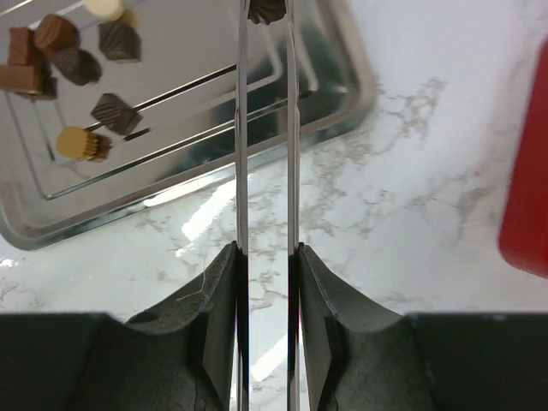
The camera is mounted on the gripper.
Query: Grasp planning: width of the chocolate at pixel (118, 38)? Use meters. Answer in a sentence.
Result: I'd estimate 0.032 m.
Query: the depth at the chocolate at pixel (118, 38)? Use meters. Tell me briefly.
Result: Maybe 0.274 m.
